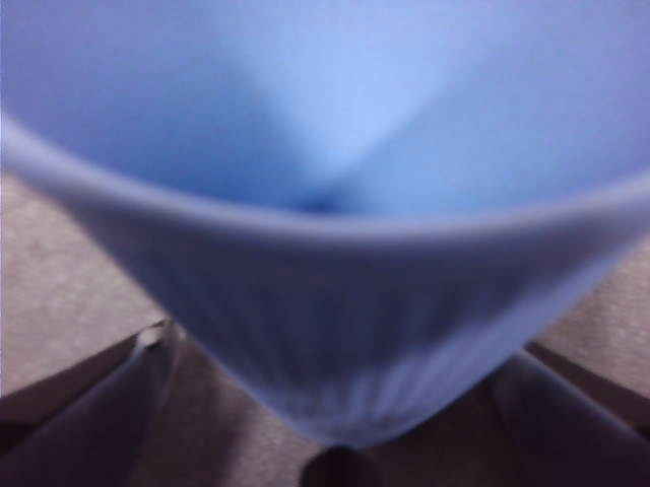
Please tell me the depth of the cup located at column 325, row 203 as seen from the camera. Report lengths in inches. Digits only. 5.8
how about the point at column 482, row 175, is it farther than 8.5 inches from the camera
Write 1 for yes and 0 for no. 0
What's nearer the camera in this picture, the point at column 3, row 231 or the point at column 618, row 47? point at column 618, row 47
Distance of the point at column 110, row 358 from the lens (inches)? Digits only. 4.0
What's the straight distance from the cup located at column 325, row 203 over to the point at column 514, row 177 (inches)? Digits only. 2.3
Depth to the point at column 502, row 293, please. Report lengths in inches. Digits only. 2.9
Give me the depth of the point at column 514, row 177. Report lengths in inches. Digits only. 4.7
